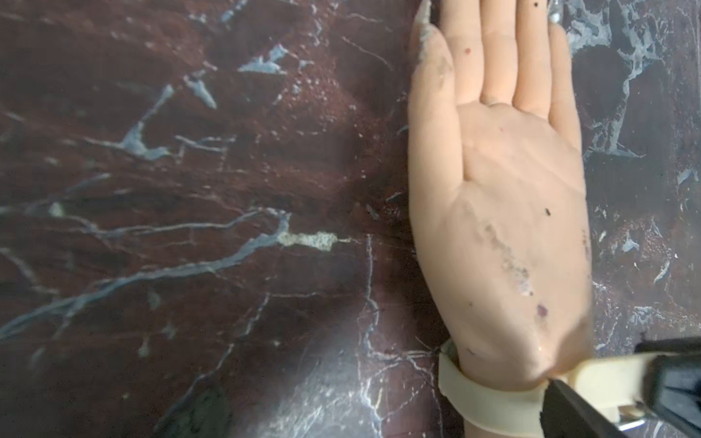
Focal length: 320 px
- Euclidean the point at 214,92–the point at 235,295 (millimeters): 58
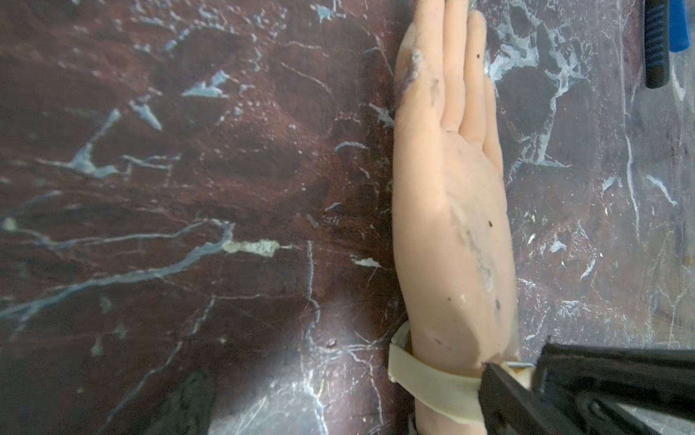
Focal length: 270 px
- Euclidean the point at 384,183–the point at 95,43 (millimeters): 114
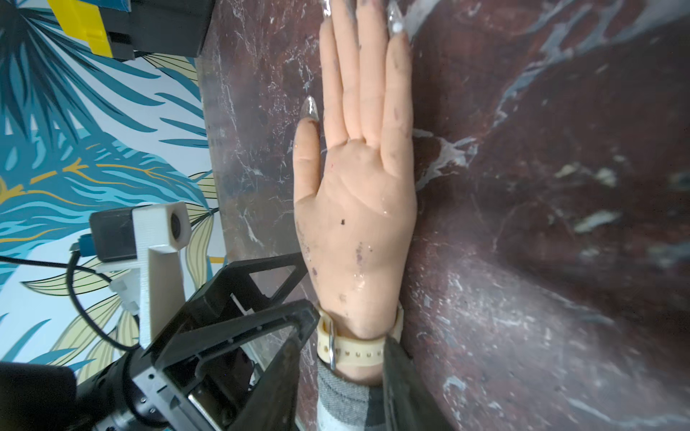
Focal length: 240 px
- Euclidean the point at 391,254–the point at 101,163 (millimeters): 644
